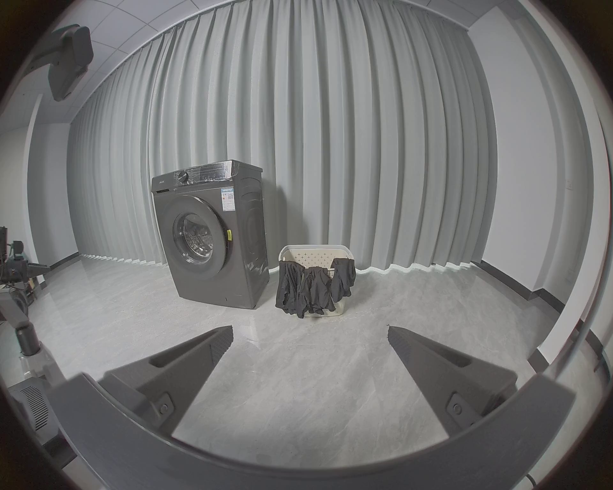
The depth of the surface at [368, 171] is 44.3 inches.
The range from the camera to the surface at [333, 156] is 45.3 inches.
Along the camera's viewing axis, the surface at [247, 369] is 22.8 inches out.
